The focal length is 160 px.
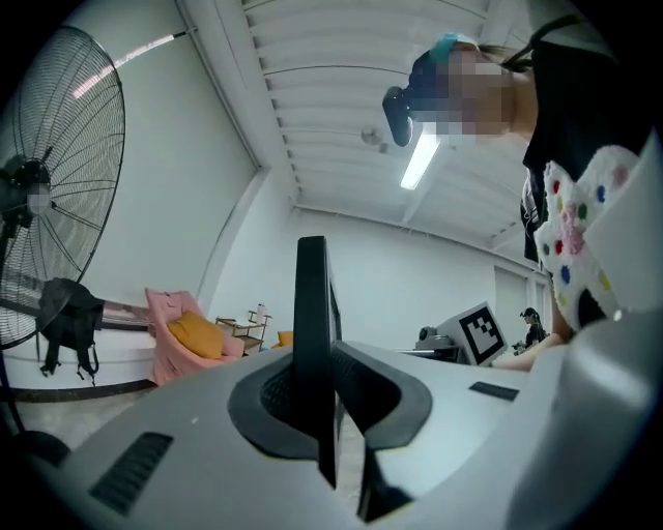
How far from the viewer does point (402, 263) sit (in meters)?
2.371

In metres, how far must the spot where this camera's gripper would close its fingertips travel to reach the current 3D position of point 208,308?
1.651

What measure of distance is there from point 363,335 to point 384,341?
0.327 meters

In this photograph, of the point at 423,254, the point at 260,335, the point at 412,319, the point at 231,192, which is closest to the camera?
the point at 231,192

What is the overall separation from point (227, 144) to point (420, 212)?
8.785 ft

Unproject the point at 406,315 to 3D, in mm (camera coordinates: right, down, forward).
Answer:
(1116, 724, 2139)

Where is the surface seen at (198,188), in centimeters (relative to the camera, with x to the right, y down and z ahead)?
(-115.4, -67.7, 103.5)

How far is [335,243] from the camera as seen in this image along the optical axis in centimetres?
250.1

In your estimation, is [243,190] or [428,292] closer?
[243,190]

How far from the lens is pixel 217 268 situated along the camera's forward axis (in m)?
1.347

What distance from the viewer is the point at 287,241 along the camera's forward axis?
2.524 metres

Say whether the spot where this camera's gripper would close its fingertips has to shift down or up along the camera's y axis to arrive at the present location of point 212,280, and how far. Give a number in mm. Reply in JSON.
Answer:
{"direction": "down", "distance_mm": 78}

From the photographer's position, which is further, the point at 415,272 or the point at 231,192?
the point at 415,272

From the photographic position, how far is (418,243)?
2465 mm

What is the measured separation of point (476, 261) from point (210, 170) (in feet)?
13.461

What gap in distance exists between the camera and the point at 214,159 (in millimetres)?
1089

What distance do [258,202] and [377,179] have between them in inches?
60.86

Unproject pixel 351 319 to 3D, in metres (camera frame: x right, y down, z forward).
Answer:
(0.290, 0.753, 2.153)

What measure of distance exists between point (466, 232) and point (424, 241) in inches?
31.86

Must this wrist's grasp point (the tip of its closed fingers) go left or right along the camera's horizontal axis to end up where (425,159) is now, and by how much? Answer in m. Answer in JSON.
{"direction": "right", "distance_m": 0.836}

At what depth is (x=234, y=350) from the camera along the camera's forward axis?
1.073 meters

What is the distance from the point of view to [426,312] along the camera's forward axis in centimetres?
213.3

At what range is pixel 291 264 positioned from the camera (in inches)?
94.77

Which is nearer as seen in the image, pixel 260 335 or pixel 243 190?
pixel 243 190

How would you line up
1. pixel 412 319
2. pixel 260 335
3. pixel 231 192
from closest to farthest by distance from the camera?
pixel 231 192
pixel 260 335
pixel 412 319

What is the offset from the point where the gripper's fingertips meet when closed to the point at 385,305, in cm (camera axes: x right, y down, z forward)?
(79.2, 52.6, 208.3)

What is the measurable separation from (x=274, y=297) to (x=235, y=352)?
120.4 centimetres
